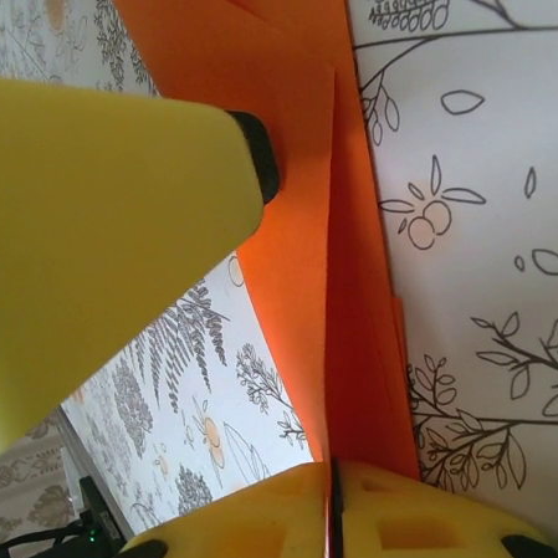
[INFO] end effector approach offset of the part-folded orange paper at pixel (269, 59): 28 millimeters
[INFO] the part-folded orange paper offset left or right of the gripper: left: 11 millimeters
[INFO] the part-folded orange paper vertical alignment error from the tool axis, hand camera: up: 74 millimeters
